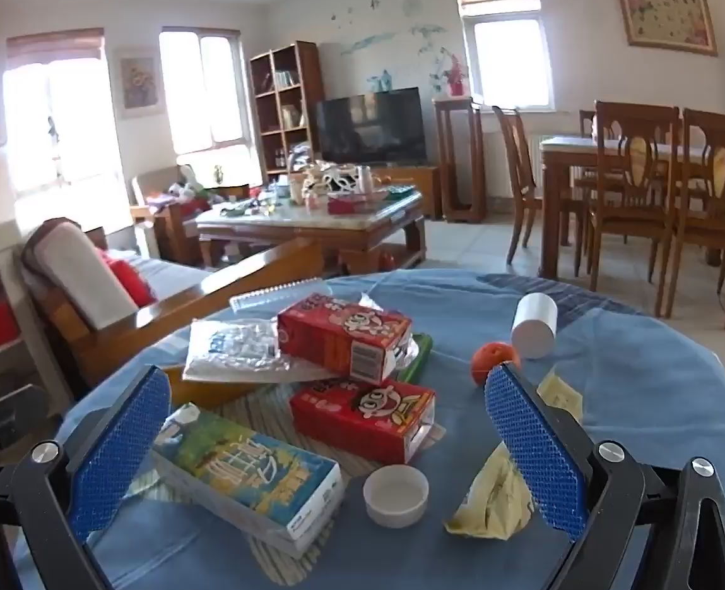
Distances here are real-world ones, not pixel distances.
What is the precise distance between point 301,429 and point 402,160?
11.906 feet

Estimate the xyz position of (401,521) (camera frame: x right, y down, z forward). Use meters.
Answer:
(0.023, 0.118, 0.179)

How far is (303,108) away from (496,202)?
2293 millimetres

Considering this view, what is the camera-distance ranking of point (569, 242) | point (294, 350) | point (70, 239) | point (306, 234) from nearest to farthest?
point (294, 350)
point (70, 239)
point (306, 234)
point (569, 242)

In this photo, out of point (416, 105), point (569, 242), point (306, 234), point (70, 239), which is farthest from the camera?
point (416, 105)

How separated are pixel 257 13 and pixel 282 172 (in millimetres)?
2224

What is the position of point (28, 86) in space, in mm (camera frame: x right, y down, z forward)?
(-2878, -1771, 2080)

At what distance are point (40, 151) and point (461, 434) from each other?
377.1cm

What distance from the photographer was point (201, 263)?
2875 mm

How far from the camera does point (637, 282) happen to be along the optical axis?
1.89 meters

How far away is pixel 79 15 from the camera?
2212mm

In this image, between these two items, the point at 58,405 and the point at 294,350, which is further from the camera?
the point at 58,405

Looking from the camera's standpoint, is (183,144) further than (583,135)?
Yes

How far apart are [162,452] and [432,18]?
414.2 centimetres

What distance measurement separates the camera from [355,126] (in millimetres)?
3713

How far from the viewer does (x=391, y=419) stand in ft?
0.72

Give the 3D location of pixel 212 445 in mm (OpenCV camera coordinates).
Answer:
(-81, 86, 196)

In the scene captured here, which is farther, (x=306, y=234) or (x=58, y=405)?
(x=306, y=234)

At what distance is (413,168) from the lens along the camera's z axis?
3318mm

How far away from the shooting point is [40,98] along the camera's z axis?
2210 mm

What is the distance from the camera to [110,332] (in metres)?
0.79

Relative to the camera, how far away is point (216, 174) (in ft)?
12.36

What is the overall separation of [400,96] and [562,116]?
1.56 m
